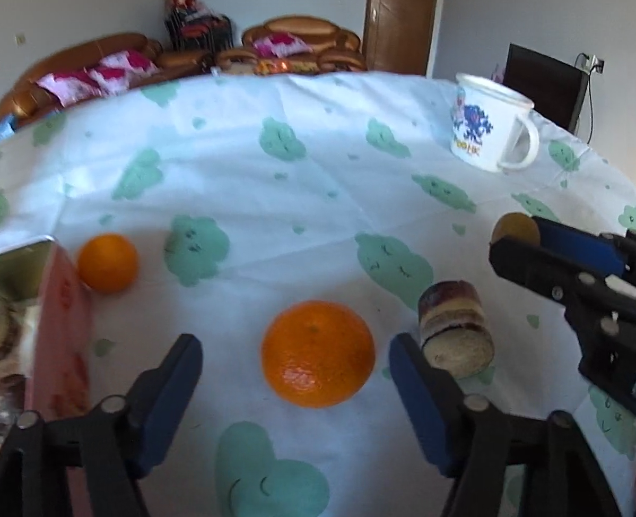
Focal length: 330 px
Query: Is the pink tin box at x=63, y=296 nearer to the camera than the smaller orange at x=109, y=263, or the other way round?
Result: the pink tin box
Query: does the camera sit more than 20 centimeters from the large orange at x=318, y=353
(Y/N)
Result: N
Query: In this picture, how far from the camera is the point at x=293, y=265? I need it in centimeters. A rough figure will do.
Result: roughly 20 centimeters
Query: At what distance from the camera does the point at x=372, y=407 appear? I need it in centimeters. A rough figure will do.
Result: roughly 14 centimeters
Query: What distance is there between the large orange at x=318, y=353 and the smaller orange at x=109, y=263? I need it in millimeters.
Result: roughly 126 millimeters
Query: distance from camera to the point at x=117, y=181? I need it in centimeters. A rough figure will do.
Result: roughly 25 centimeters
